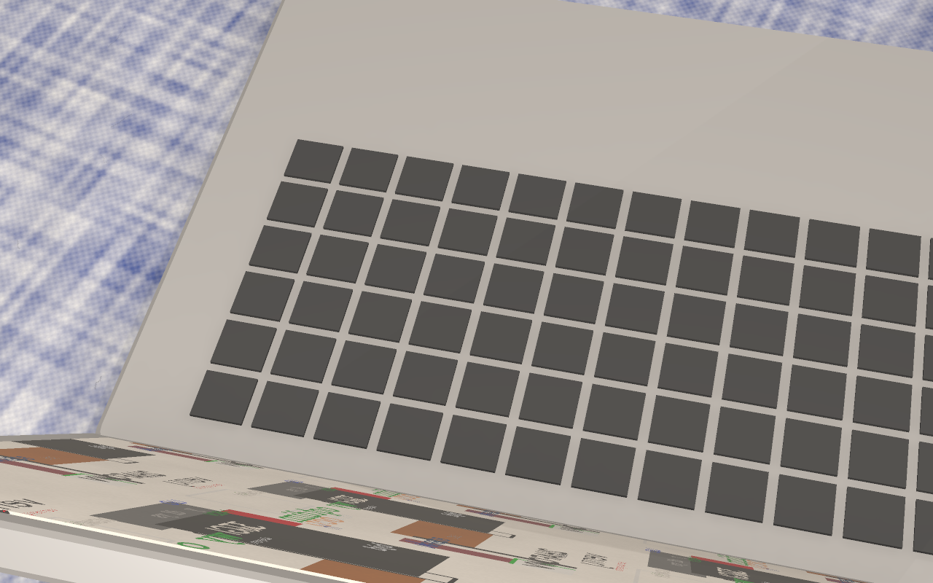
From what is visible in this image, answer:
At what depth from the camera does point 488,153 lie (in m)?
0.496

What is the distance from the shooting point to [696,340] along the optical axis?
448mm

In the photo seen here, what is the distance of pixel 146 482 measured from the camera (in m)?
0.324

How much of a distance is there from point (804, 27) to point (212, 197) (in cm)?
22.5

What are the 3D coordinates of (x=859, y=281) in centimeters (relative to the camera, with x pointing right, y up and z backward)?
(12.2, 0.3, -46.0)

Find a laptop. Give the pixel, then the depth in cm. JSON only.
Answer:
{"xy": [525, 317], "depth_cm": 45.6}

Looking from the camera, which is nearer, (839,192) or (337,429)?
(337,429)

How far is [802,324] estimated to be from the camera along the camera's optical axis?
0.450 meters

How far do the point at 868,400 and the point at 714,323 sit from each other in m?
0.051

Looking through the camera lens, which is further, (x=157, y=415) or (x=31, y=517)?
(x=157, y=415)

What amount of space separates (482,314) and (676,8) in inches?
6.51

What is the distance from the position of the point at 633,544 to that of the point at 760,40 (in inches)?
8.61

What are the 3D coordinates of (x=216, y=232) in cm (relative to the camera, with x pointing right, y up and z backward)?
(-8.1, 1.9, -47.8)

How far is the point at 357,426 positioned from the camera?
1.419 ft

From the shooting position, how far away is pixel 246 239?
0.476 meters

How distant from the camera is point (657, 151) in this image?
494mm

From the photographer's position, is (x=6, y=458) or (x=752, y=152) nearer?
(x=6, y=458)

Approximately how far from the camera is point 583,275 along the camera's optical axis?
1.524 ft
